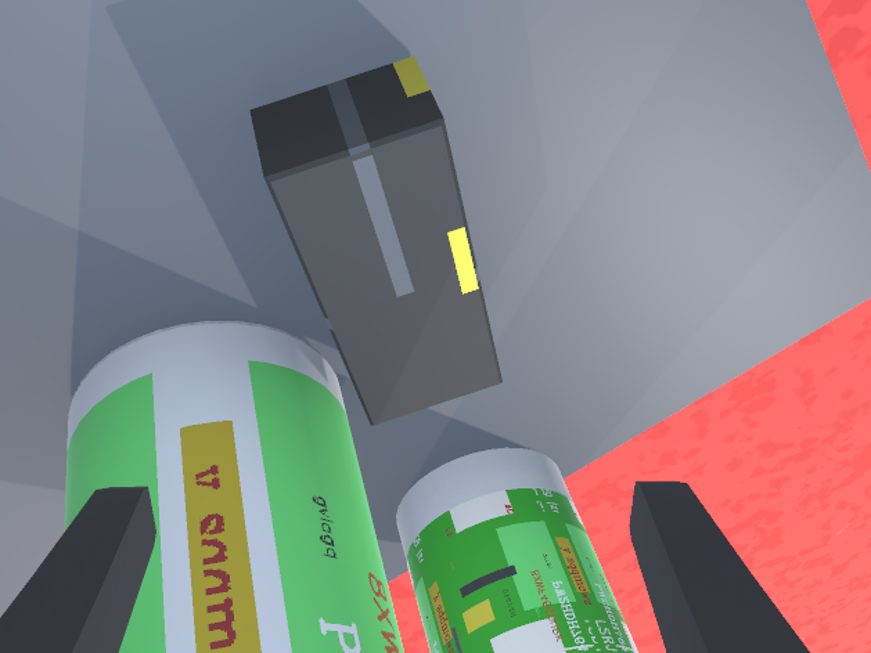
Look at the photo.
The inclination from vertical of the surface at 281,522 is 0°.
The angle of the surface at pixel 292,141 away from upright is 0°.
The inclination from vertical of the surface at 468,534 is 0°.
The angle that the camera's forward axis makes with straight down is 48°.
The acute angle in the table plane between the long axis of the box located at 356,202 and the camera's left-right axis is 79°.
